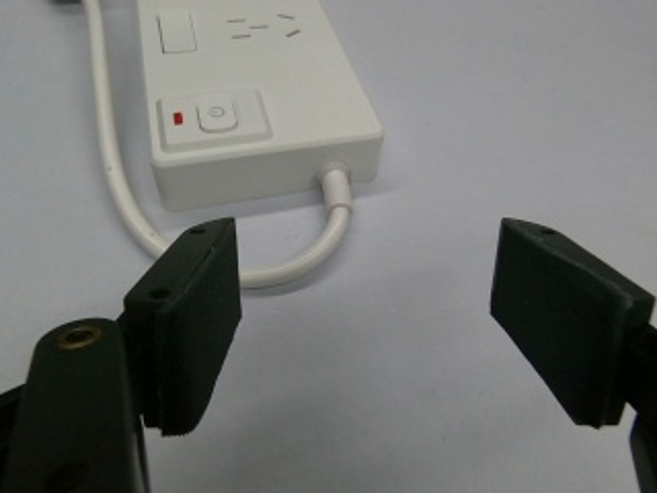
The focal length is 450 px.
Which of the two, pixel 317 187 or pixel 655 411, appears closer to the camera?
pixel 655 411

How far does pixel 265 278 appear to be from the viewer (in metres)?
0.150

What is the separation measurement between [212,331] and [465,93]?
0.192m

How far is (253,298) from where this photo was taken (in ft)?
0.500

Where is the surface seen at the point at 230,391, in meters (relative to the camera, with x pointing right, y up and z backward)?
(-0.029, -0.044, -0.135)

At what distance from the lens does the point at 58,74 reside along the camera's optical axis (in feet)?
0.682

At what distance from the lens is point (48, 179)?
174 millimetres

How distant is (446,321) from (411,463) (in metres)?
0.048

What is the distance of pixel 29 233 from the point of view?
16.0 cm

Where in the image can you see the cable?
(308, 255)

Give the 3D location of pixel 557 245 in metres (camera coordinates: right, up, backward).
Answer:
(0.046, 0.000, -0.088)

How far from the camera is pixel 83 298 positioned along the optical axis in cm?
14.8

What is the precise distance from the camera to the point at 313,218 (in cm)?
17.3

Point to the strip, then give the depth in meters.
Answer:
(255, 114), 0.166 meters

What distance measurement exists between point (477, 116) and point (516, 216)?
6.1 cm

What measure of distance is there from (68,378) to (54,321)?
96 mm

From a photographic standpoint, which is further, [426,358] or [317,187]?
[317,187]

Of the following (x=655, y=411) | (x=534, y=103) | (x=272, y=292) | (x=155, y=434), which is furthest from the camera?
(x=534, y=103)

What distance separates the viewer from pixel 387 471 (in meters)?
0.126
